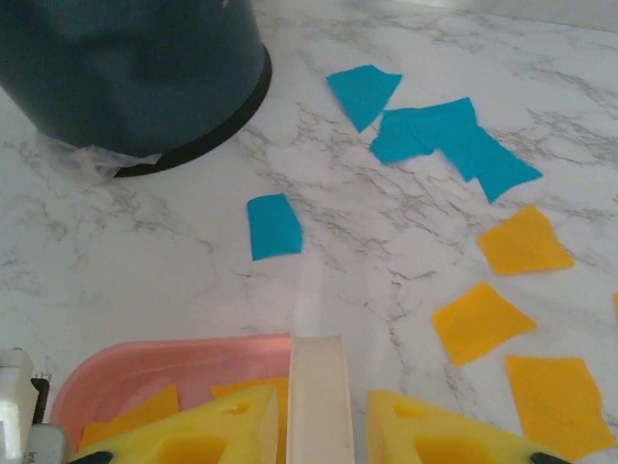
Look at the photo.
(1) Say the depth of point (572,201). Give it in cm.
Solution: ~30.0cm
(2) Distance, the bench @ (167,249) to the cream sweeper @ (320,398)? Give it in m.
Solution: ~0.264m
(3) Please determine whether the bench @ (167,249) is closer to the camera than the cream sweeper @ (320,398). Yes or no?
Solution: No
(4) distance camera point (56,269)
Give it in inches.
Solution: ~13.1in
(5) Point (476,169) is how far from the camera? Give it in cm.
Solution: ~32.8cm
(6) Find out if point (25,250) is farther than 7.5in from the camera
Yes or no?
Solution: Yes
